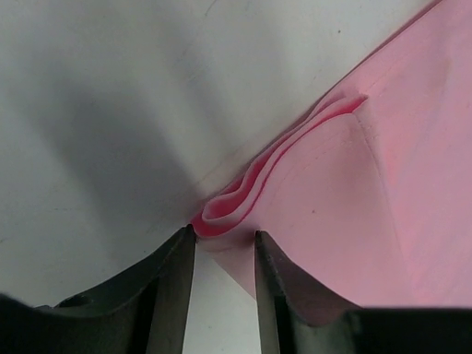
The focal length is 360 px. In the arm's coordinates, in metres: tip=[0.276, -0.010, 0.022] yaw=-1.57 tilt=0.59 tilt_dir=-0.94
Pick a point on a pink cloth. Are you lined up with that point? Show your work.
Pink cloth: at (396, 194)
Going straight down, the gripper lands at: (215, 225)
Offset right in the picture ≈ 0.115 m
Offset up in the picture ≈ -0.015 m (as if seen from straight overhead; perspective puts the point's pixel above the landing spot)
Picture right, in the arm's axes = (cos(yaw), sin(yaw)) = (cos(-1.57), sin(-1.57)) = (0.001, -1.000)
Picture up, in the arm's axes = (-sin(yaw), cos(yaw)) = (1.000, 0.001)
Move = offset right × picture right + offset up × picture up = 0.115 × (0.001, -1.000) + (-0.015) × (1.000, 0.001) = (-0.015, -0.115) m
New position = tip + move = (0.276, -0.010) + (-0.015, -0.115) = (0.261, -0.125) m
Distance to move = √((-0.015)² + (-0.115)²) = 0.116 m
Lined up (within 0.02 m)? 0.116 ≥ 0.02, so no
